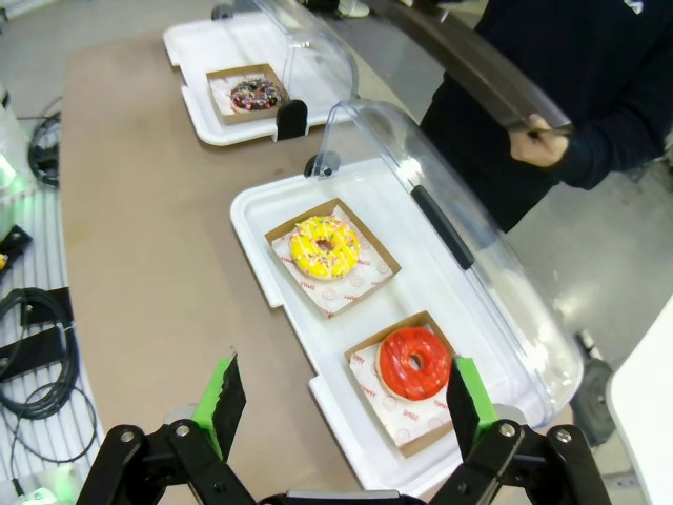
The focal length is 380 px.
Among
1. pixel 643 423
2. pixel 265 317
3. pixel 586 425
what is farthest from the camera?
pixel 586 425

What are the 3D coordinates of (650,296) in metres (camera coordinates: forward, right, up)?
(1.894, 2.071, -0.230)

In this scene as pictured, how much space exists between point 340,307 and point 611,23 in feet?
1.910

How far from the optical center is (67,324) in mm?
519

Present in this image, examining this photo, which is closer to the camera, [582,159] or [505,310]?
[505,310]

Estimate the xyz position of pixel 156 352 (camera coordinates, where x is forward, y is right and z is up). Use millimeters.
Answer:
(422, -221, -112)

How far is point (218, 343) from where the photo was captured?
44.5 cm

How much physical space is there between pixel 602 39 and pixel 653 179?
3.545m

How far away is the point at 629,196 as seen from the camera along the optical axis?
2.395 m

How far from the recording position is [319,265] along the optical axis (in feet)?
1.609

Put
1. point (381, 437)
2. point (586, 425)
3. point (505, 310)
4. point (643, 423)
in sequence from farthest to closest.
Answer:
point (586, 425)
point (643, 423)
point (381, 437)
point (505, 310)

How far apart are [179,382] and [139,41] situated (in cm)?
79.9

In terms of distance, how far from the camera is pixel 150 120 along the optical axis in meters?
0.602

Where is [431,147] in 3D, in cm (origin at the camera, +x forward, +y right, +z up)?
(44.0, 11.5, 13.8)

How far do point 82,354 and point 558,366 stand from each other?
0.543 metres

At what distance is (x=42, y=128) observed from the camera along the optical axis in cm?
67.6

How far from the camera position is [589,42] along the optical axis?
409 millimetres

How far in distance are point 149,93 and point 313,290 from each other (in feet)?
1.723

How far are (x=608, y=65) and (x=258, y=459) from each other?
2.363 feet

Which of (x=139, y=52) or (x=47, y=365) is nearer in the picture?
(x=47, y=365)

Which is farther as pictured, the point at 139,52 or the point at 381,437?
the point at 139,52

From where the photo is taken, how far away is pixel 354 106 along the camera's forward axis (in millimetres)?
435

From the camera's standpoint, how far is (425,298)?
52.4 cm
